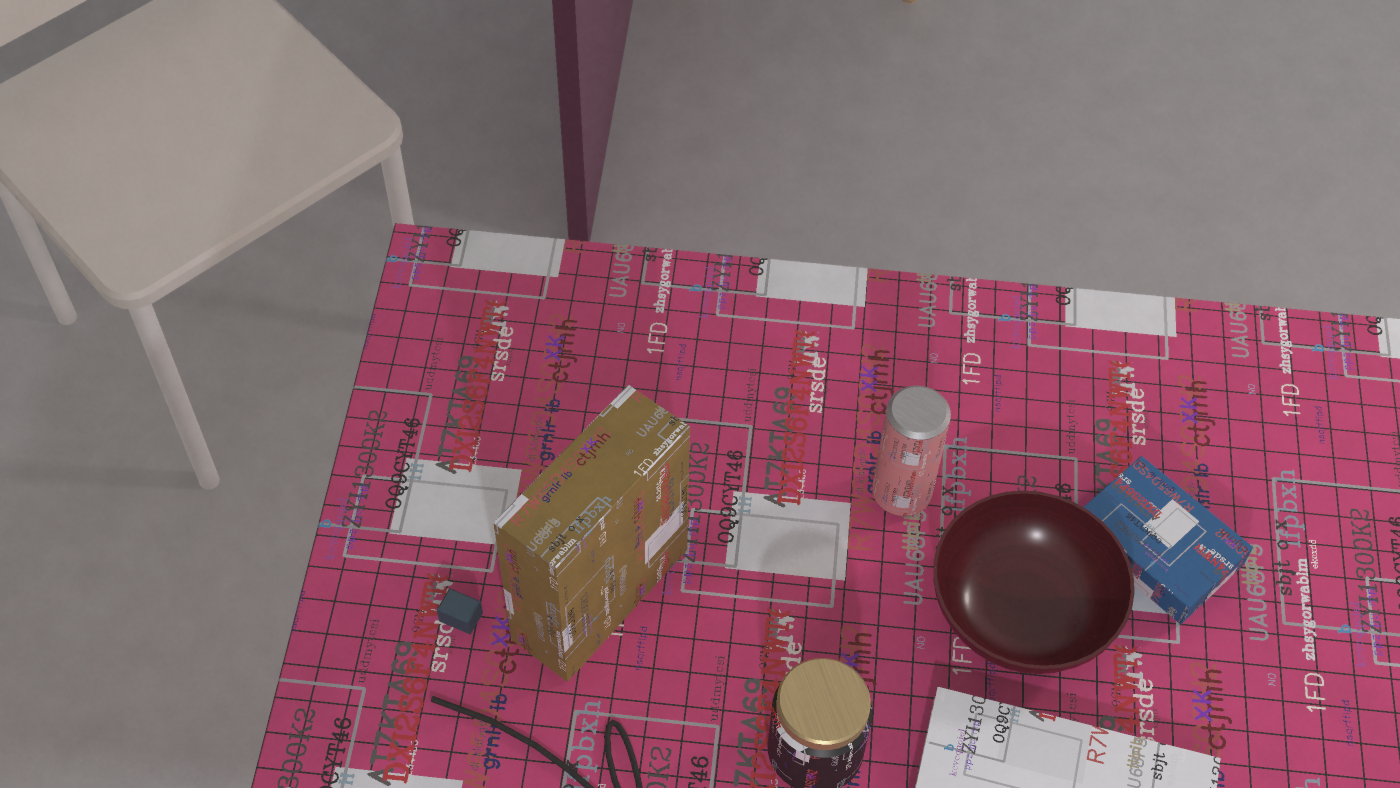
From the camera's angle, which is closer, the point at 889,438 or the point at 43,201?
the point at 889,438

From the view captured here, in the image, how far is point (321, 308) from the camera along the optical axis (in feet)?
9.145

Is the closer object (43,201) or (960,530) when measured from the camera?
(960,530)

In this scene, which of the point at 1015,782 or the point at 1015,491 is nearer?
the point at 1015,782

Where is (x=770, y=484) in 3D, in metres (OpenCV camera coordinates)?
(0.062, 0.080, 1.633)

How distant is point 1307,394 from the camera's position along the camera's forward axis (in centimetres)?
169.5

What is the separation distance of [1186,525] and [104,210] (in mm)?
1404

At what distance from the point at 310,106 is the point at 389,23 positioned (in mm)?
762

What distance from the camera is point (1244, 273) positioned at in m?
2.853

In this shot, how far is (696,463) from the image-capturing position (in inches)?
64.70

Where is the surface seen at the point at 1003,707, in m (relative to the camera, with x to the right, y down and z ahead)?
(0.246, 0.254, 1.495)

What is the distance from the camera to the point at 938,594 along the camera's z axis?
1.512 m

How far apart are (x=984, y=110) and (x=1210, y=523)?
1.560 metres

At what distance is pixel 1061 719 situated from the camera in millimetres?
1490

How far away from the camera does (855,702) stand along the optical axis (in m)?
1.411

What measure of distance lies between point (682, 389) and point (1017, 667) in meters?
0.406

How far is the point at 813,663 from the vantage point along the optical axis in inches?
56.24

